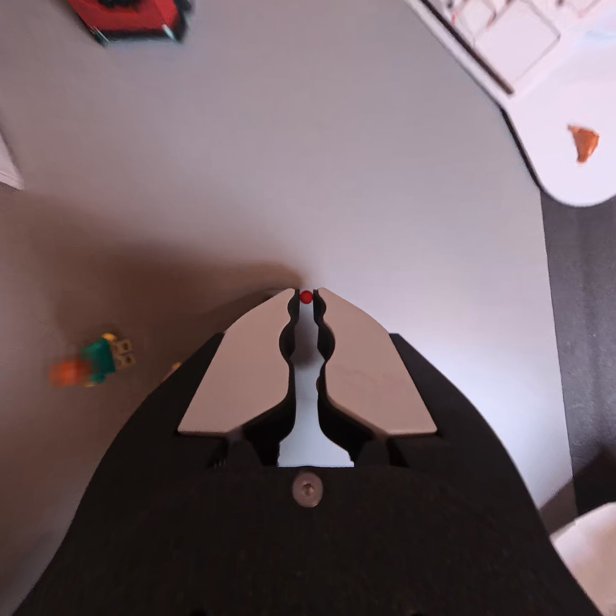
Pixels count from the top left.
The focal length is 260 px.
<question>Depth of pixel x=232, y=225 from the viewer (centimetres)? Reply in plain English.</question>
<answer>Somewhere near 15.2 cm.</answer>
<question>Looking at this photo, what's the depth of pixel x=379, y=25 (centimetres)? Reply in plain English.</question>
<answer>I'd say 14.4 cm.</answer>
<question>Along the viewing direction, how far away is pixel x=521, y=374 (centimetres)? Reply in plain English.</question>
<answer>16.0 cm or so.</answer>
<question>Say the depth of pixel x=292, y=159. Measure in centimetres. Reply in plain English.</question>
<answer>Roughly 14.9 cm.</answer>
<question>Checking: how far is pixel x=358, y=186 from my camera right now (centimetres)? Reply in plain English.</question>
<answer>Pixel x=358, y=186 sits about 15.1 cm away.</answer>
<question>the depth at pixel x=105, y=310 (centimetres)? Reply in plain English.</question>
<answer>Pixel x=105, y=310 sits about 15.4 cm away.</answer>
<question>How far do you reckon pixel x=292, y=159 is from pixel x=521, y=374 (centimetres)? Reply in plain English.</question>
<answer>Roughly 19.0 cm.</answer>
